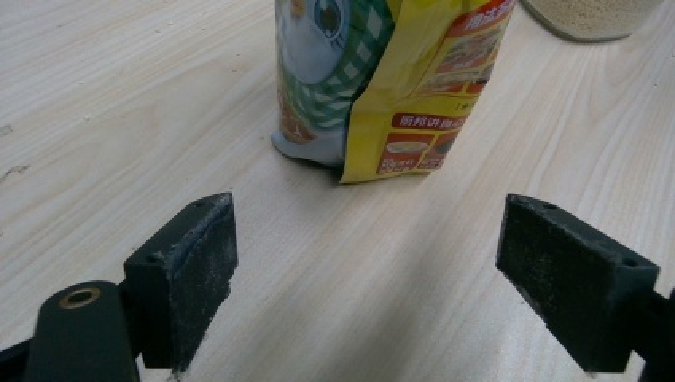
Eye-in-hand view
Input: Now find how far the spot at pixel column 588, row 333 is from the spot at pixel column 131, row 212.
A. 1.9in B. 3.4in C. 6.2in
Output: C
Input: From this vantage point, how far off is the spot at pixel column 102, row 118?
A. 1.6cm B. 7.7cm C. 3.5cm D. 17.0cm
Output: D
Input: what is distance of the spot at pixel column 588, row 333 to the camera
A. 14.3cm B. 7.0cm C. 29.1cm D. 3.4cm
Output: B
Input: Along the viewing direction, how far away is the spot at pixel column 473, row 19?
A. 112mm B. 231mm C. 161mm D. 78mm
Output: D
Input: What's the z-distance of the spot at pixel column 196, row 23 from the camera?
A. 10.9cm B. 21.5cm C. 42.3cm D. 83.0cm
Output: B
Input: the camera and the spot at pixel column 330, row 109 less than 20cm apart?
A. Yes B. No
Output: A
